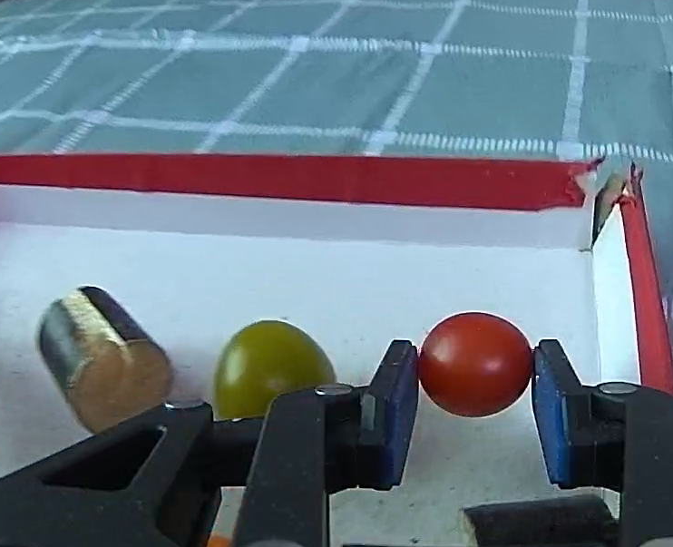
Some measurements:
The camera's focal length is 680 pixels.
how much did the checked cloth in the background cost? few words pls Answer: Can't tell from a photo
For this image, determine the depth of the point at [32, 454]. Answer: About 205 mm
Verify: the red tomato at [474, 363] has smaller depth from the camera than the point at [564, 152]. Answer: Yes
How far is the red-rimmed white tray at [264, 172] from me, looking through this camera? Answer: About 265 mm
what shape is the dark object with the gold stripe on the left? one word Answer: Cylindrical
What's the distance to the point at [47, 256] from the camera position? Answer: About 287 mm
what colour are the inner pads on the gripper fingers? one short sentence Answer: The inner pads are blue.
